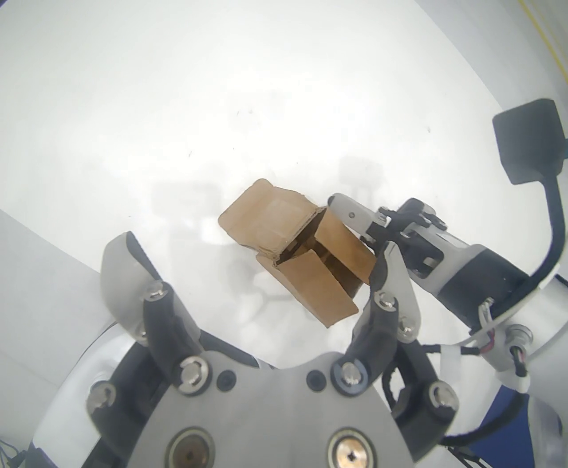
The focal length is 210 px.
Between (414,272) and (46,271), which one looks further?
(46,271)

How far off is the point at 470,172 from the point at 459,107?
11.4cm

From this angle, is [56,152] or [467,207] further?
[467,207]

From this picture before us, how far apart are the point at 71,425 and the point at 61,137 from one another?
2.152 feet

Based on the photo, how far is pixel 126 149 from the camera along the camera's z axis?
21.7 centimetres

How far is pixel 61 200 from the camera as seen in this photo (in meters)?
0.20

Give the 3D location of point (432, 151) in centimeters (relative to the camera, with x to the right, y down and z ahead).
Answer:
(24.9, -13.0, 32.6)

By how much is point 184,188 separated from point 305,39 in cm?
25.2

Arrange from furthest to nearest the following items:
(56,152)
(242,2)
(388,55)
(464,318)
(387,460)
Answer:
1. (388,55)
2. (242,2)
3. (56,152)
4. (464,318)
5. (387,460)

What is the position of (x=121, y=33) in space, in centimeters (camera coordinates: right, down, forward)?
(-17.1, -22.1, 21.2)

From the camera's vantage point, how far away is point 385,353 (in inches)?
2.72

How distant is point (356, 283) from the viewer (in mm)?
190

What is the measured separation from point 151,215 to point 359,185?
0.865 feet

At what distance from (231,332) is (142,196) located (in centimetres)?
18.2

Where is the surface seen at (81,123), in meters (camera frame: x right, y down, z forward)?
(-0.201, -0.114, 0.205)

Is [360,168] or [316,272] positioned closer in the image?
[316,272]

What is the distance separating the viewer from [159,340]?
6.8 centimetres

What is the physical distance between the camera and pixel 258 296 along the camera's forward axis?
25.6 centimetres

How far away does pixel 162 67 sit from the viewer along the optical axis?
0.738 ft

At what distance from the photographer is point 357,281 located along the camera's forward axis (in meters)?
0.19

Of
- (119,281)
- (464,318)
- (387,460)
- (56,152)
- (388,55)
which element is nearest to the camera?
(387,460)

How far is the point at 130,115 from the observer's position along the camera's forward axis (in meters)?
0.22

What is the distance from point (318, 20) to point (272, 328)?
1.362ft
